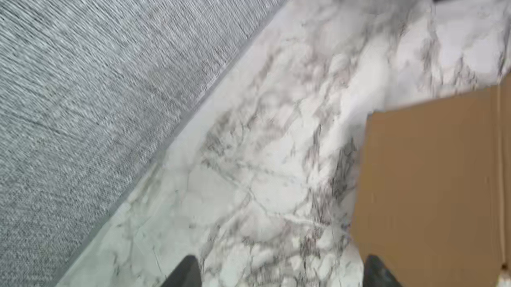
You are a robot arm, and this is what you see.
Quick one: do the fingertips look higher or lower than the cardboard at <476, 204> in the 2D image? The fingertips are lower in the 2D image.
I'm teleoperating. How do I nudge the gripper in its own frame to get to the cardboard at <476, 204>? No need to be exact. It's 0.16 m right, 0.07 m down and 0.10 m forward in the gripper's frame.
